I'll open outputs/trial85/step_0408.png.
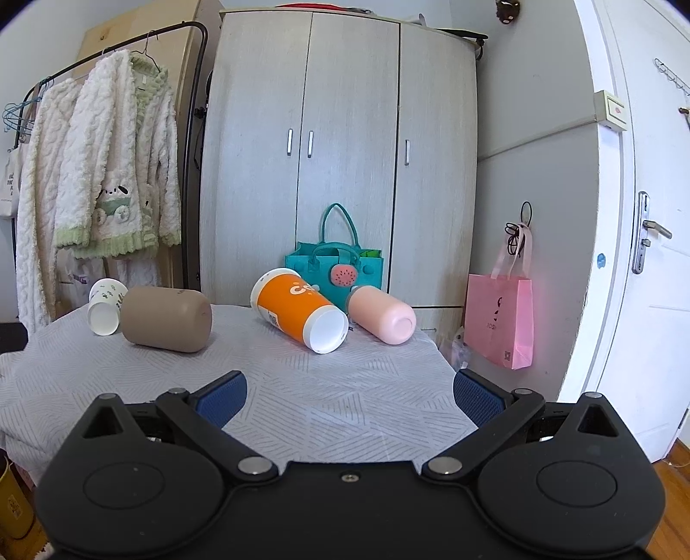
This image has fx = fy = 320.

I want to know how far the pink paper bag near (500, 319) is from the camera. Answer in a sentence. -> By my estimate, the pink paper bag near (500, 319) is 905 mm from the camera.
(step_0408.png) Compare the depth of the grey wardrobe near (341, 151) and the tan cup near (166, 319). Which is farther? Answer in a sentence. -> Looking at the grey wardrobe near (341, 151) and the tan cup near (166, 319), the one further back is the grey wardrobe.
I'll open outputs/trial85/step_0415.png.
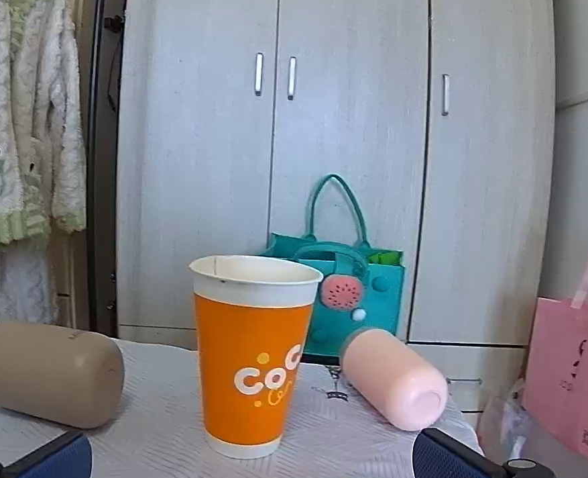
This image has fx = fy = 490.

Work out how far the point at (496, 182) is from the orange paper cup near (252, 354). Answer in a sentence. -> The direct distance between the point at (496, 182) and the orange paper cup near (252, 354) works out to 1013 mm.
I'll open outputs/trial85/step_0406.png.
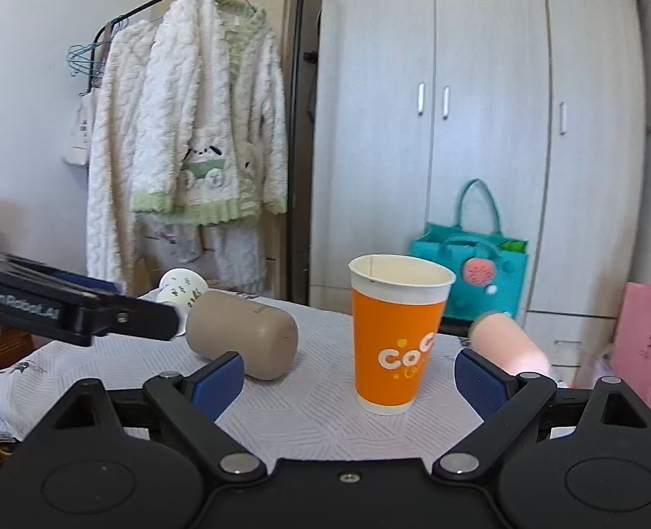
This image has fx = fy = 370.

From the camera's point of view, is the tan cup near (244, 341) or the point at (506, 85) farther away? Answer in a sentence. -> Comparing how far the point at (506, 85) and the tan cup near (244, 341) are from the camera, the farther is the point at (506, 85).
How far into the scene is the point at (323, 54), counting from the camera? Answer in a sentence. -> By my estimate, the point at (323, 54) is 1017 mm from the camera.
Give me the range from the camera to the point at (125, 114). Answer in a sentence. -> The estimated depth of the point at (125, 114) from the camera is 912 mm.
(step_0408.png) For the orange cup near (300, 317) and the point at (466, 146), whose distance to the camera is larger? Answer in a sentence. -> Between the orange cup near (300, 317) and the point at (466, 146), the one lying at greater depth is the point at (466, 146).
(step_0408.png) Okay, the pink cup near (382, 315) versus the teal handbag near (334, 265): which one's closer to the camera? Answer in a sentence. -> Of the teal handbag near (334, 265) and the pink cup near (382, 315), the one nearer the lens is the pink cup.
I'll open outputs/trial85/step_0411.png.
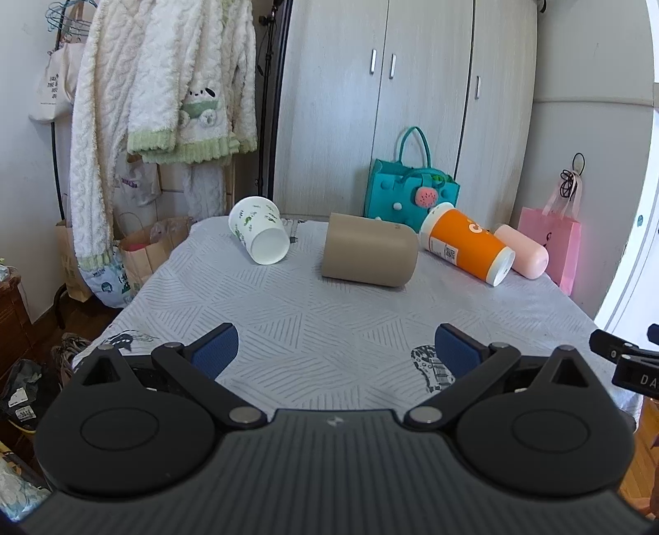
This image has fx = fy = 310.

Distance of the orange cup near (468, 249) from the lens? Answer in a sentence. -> From where the picture was taken, the orange cup near (468, 249) is about 406 mm away.
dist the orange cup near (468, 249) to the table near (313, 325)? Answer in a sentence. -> The orange cup near (468, 249) and the table near (313, 325) sit about 254 mm from each other.
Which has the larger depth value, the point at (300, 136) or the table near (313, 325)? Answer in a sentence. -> Depth comparison of the point at (300, 136) and the table near (313, 325): the farther is the point at (300, 136).
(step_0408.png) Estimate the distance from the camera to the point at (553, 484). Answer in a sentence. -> In camera coordinates, the point at (553, 484) has a depth of 44 mm.
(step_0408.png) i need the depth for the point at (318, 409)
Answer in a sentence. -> The camera is separated from the point at (318, 409) by 278 mm.
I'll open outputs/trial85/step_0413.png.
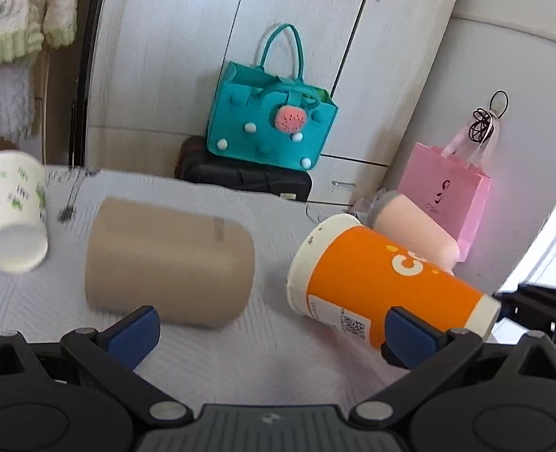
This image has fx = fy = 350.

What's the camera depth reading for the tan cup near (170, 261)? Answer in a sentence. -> From the lens, the tan cup near (170, 261) is about 201 mm away.
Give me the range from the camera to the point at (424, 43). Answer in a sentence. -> The camera sees the point at (424, 43) at a depth of 1007 mm.
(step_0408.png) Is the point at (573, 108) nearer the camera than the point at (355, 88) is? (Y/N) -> Y
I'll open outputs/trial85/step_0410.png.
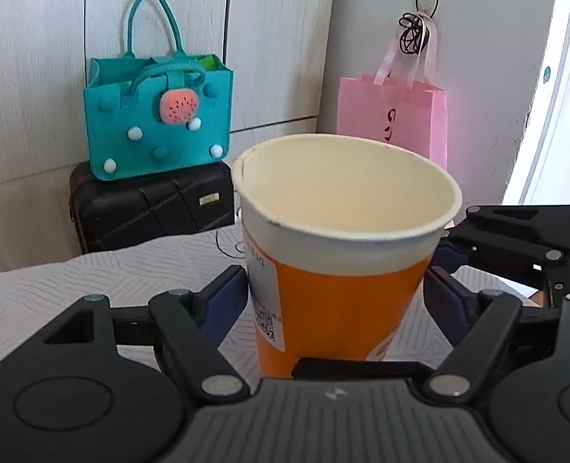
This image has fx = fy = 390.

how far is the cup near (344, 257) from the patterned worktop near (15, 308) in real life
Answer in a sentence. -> The distance from the patterned worktop near (15, 308) to the cup near (344, 257) is 245 mm.
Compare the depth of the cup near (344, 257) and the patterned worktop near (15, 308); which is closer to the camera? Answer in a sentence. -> Of the cup near (344, 257) and the patterned worktop near (15, 308), the one in front from the camera's view is the cup.
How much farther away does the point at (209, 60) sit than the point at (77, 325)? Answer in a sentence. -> The distance from the camera to the point at (209, 60) exceeds that to the point at (77, 325) by 688 mm.
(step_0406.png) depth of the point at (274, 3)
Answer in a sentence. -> The distance from the camera to the point at (274, 3) comes out to 1097 mm.
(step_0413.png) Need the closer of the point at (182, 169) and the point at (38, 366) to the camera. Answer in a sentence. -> Between the point at (182, 169) and the point at (38, 366), the one closer to the camera is the point at (38, 366).
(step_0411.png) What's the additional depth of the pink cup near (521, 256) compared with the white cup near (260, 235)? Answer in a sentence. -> The distance from the camera to the pink cup near (521, 256) minus the distance to the white cup near (260, 235) comes out to 78 mm.
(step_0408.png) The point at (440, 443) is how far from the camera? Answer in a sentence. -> The distance from the camera to the point at (440, 443) comes out to 236 mm.
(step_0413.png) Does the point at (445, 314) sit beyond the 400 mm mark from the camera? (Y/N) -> N
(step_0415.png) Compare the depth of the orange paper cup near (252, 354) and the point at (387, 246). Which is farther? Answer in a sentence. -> For the orange paper cup near (252, 354) versus the point at (387, 246), the deeper object is the point at (387, 246).
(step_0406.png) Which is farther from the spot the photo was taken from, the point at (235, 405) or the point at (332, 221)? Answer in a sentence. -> Of the point at (235, 405) and the point at (332, 221), the more distant from the viewpoint is the point at (332, 221).
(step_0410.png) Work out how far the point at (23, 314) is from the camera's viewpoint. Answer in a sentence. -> The point at (23, 314) appears at a camera distance of 222 mm.
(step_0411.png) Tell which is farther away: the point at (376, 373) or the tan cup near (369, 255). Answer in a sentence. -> Between the point at (376, 373) and the tan cup near (369, 255), the one lying at greater depth is the tan cup near (369, 255).
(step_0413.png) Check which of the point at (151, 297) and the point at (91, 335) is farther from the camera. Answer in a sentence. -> Between the point at (151, 297) and the point at (91, 335), the object deeper in the scene is the point at (151, 297).
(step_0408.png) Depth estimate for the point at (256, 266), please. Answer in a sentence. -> Relative to the camera, the point at (256, 266) sits at a depth of 1118 mm.
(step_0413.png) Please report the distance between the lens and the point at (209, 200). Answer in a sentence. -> By my estimate, the point at (209, 200) is 383 mm from the camera.
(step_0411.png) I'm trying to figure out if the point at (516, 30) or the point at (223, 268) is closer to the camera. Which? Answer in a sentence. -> Of the point at (516, 30) and the point at (223, 268), the camera is closer to the point at (223, 268).
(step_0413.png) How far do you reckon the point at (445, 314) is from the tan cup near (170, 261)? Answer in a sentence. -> The estimated distance from the tan cup near (170, 261) to the point at (445, 314) is 167 mm.
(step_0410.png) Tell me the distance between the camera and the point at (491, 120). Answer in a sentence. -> Measured from the camera, the point at (491, 120) is 711 mm away.
